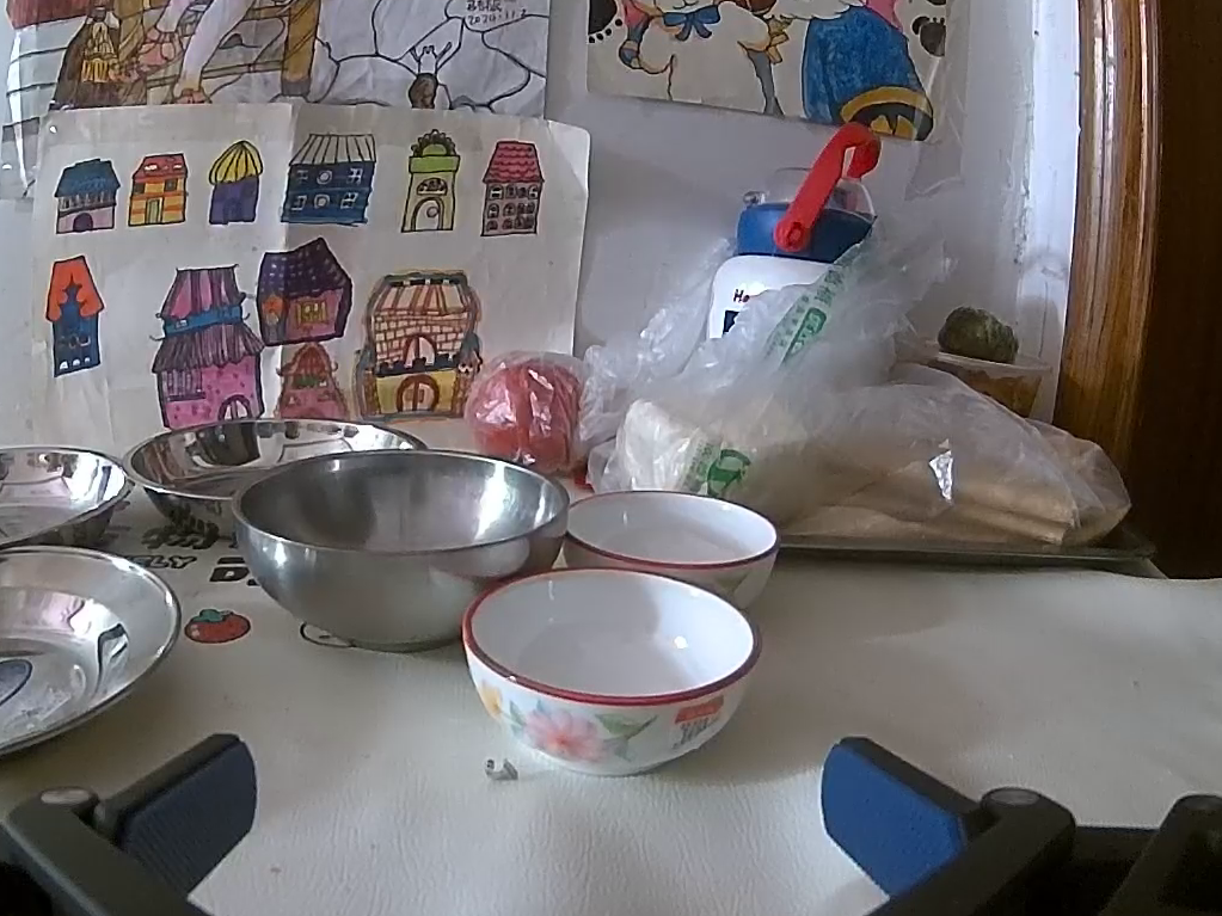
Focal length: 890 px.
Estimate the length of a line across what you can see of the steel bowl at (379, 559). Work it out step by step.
Physical size: about 10.8 cm
Opposite edges: (240, 549), (558, 549)
Apparent size = 558 - 240 = 318 px
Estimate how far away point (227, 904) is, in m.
0.19
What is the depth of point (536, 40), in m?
0.50
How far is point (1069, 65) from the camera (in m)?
0.48
